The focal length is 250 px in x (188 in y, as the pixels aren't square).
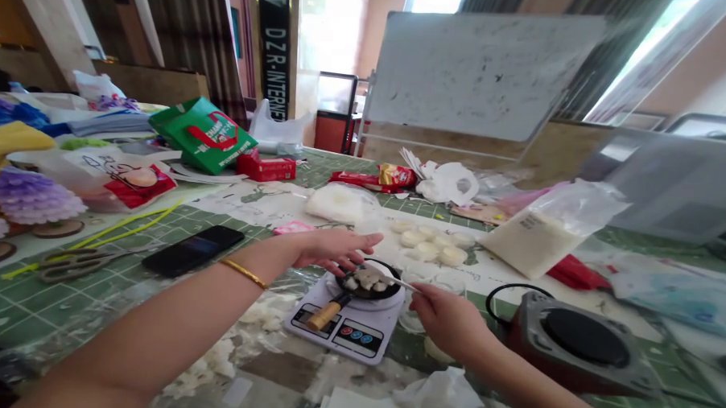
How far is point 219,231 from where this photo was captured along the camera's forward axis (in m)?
0.501

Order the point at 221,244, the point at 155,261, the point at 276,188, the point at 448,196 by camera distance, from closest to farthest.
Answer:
the point at 155,261, the point at 221,244, the point at 276,188, the point at 448,196

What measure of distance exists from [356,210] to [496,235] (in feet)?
1.076

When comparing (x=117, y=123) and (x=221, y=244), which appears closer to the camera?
(x=221, y=244)

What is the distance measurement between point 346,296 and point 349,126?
3.142 metres

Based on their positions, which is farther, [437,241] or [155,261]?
[437,241]

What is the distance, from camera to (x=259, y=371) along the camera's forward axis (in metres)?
0.252

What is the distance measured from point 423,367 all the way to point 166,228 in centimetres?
56.7

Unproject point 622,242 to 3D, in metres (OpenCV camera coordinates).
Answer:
(0.777, 0.159, 0.828)

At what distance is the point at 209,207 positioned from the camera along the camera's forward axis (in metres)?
0.602

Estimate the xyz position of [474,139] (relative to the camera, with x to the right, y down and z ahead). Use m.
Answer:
(0.877, -0.666, 2.254)

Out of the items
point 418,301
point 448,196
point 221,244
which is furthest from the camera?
point 448,196

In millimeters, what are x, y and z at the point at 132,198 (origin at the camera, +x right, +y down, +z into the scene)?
(-503, -20, 510)

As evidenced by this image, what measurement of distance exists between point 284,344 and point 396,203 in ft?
2.068

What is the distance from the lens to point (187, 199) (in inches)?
24.41

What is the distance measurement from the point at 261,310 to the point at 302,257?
0.147m

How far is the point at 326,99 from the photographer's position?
9.984 feet

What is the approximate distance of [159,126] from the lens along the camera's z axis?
679 mm

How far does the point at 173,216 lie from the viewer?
0.541 meters

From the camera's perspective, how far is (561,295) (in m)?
0.516

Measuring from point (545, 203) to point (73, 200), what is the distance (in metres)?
0.878

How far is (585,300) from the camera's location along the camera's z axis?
50.9 cm

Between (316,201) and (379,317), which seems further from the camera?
(316,201)
